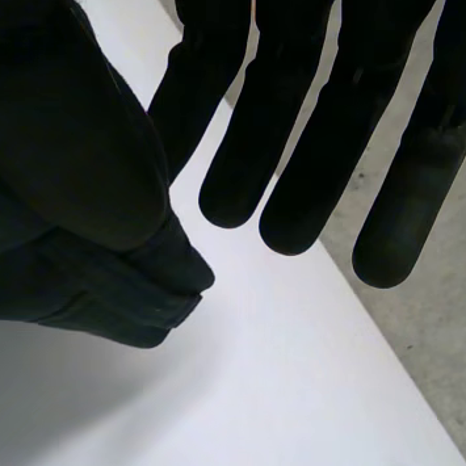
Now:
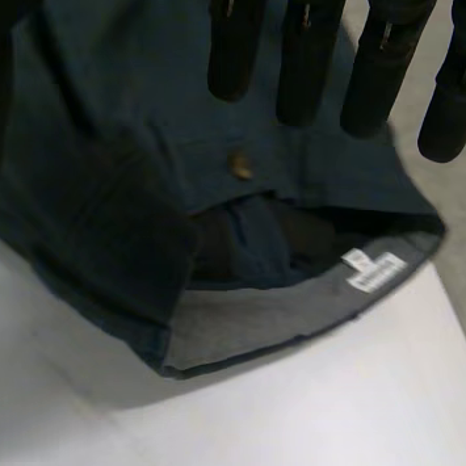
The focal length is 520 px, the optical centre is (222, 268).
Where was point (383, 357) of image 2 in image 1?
[247, 274]
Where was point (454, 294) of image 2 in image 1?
hidden
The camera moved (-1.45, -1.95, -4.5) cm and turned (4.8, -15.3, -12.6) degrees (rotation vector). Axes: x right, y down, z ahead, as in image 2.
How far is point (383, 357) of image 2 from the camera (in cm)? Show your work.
In image 1: (247, 274)
Lens distortion: small
Corrected for the turn = (247, 274) rotated by (-4.8, 15.3, 12.6) degrees = (384, 340)
Parallax in y = 340 - 357 = -17 px
Pixels from centre = 340 - 268 = 72 px
Depth = (focal length * move down - pixels from centre * move ahead) / parallax = (520 * (-1.95) - 72 * (-4.5)) / (-17) = (-1014 - (-324)) / (-17) = -690 / (-17) = 40.6 cm
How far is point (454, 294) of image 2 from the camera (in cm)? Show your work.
In image 1: hidden, so can't triangulate
Depth ~ 59.3 cm
